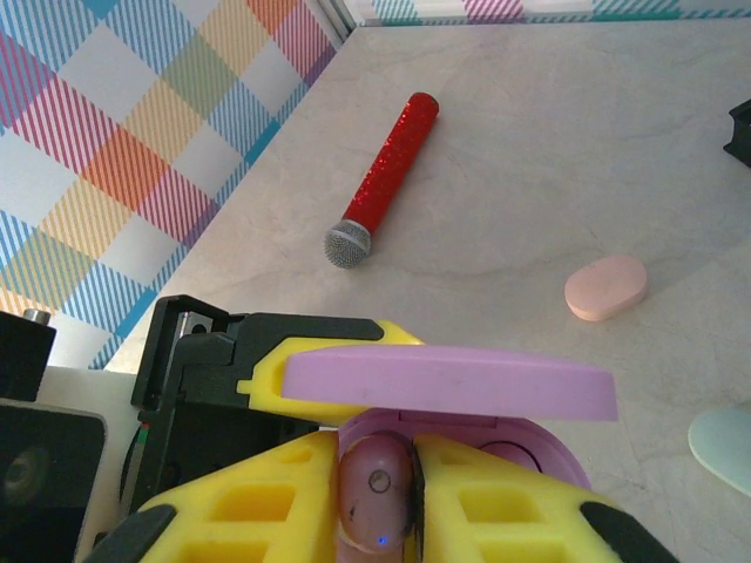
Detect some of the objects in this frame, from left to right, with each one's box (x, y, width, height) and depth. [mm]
1. black plastic object: [0, 403, 104, 160]; 85 mm
2. black plastic object: [121, 296, 263, 217]; 126 mm
3. red glitter microphone: [325, 93, 114, 176]; 477 mm
4. pink soap bar: [339, 434, 74, 120]; 92 mm
5. pink soap bar: [564, 256, 84, 65]; 347 mm
6. light green oval object: [689, 408, 62, 88]; 274 mm

